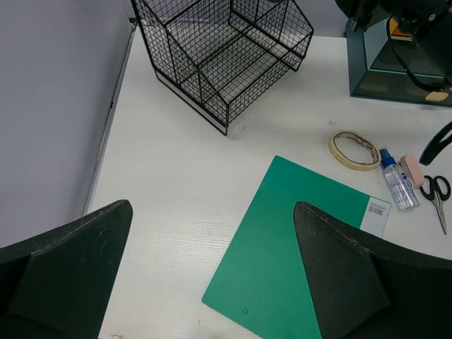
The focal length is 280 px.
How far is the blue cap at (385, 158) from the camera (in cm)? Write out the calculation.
True span ≈ 3.4 cm
Opposite edges: (380, 150), (389, 164)
Span in the image = √((389 − 380)² + (164 − 150)²) = 17 px
Distance from the camera = focal length × true span / span in the image = 280 × 3.4 / 17 = 56.0 cm
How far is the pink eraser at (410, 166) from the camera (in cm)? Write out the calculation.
True span ≈ 6.5 cm
Opposite edges: (405, 155), (420, 186)
Span in the image = √((420 − 405)² + (186 − 155)²) = 34 px
Distance from the camera = focal length × true span / span in the image = 280 × 6.5 / 34 = 53.5 cm
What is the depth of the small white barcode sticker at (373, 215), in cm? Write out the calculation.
True span ≈ 4.2 cm
Opposite edges: (364, 213), (387, 220)
Span in the image = √((387 − 364)² + (220 − 213)²) = 24 px
Distance from the camera = focal length × true span / span in the image = 280 × 4.2 / 24 = 49.0 cm
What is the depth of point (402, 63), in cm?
51.3
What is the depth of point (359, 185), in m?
0.55
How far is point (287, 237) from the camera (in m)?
0.50
